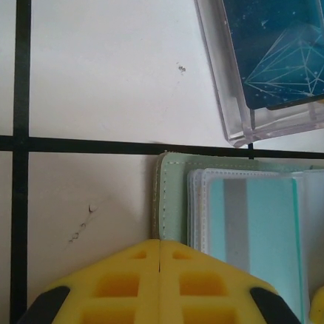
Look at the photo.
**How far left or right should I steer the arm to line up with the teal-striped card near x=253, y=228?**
3.6 cm to the right.

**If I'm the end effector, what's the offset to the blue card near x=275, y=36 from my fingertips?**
4.5 cm to the right, then 6.1 cm up, then 5.2 cm forward.

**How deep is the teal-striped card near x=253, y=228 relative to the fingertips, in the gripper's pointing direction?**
1.7 cm.

